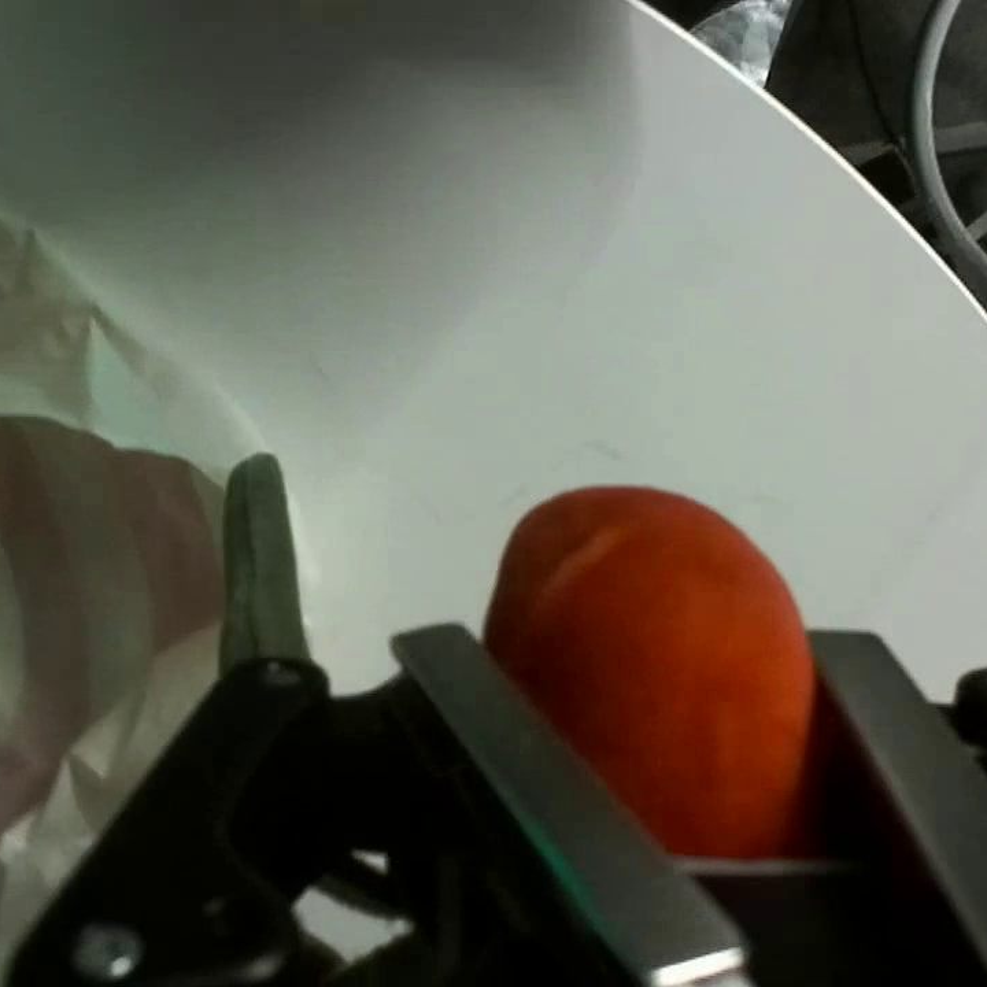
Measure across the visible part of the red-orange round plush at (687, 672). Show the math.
Actual span ~ 5.3 cm
Endpoints: (539, 508), (807, 805)
Span in pixels = sqrt((807 - 539)**2 + (805 - 508)**2) = 400 px
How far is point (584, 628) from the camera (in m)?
0.12
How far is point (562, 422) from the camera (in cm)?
31.4
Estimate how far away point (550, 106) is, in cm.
29.9
